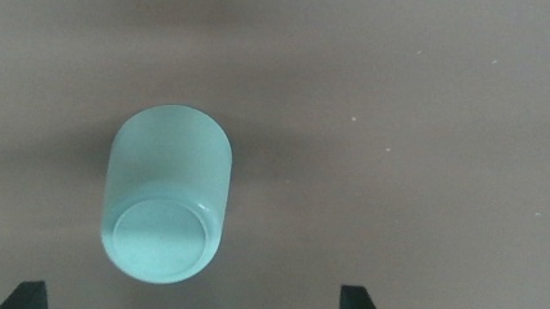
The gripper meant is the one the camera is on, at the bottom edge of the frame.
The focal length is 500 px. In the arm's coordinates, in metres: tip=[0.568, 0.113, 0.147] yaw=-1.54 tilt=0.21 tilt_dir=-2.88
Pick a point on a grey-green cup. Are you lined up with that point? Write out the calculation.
Grey-green cup: at (164, 199)
Spot straight below the gripper: (198, 201)
Offset right in the image ≈ -0.016 m
Offset up in the image ≈ 0.001 m
Image right, in the arm's axes = (cos(yaw), sin(yaw)) = (cos(-1.54), sin(-1.54)) = (0.031, -1.000)
Image up, in the arm's axes = (-sin(yaw), cos(yaw)) = (1.000, 0.031)
Move = offset right × image right + offset up × image up = -0.016 × (0.031, -1.000) + 0.001 × (1.000, 0.031) = (0.001, 0.016) m
Target = tip + move = (0.568, 0.113) + (0.001, 0.016) = (0.569, 0.129) m
Distance to move = √(0.001² + 0.016²) = 0.016 m
Lined up (within 0.02 m)? 0.016 < 0.02, so yes
